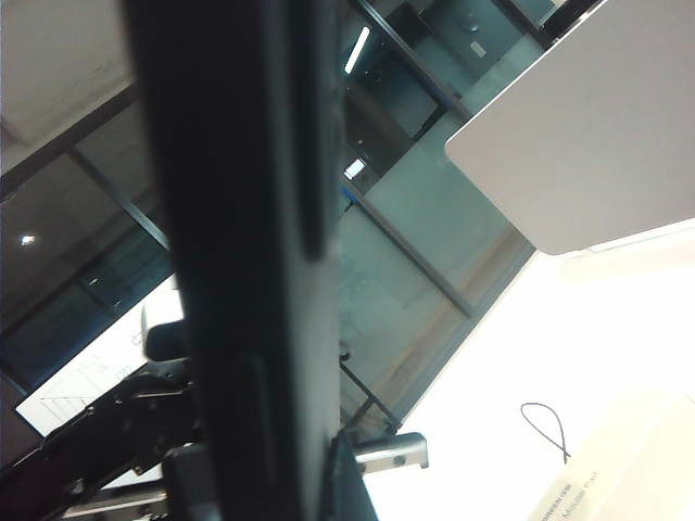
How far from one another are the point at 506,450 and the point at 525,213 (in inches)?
19.44

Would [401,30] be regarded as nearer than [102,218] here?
No

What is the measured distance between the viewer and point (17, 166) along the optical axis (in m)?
2.525

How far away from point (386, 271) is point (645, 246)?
2.497 meters

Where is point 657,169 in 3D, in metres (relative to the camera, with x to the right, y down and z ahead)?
(0.430, -0.126, 0.703)

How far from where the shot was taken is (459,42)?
3.592 m

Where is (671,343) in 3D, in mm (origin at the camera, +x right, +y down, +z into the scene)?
(378, 101, 591)

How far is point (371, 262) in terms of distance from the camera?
129.32 inches

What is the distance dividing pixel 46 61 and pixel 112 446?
8.275ft

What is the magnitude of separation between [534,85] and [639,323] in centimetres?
37.8

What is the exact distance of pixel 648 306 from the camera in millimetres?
679

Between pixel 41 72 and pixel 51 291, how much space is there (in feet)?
4.238

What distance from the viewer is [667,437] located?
42.7 centimetres

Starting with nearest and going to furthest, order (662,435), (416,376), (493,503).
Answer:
1. (662,435)
2. (493,503)
3. (416,376)

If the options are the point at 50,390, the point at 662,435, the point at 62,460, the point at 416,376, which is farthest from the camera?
the point at 416,376

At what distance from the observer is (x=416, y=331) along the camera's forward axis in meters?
3.257

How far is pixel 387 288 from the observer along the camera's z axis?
3274 mm

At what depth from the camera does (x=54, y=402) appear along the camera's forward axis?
218.0 cm

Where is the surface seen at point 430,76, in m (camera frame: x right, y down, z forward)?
(0.542, -1.291, 3.502)

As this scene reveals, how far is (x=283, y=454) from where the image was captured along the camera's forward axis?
0.066 m

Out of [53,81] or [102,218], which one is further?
[102,218]

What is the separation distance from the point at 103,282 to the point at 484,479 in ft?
9.477

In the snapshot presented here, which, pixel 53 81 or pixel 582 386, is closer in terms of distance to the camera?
pixel 582 386
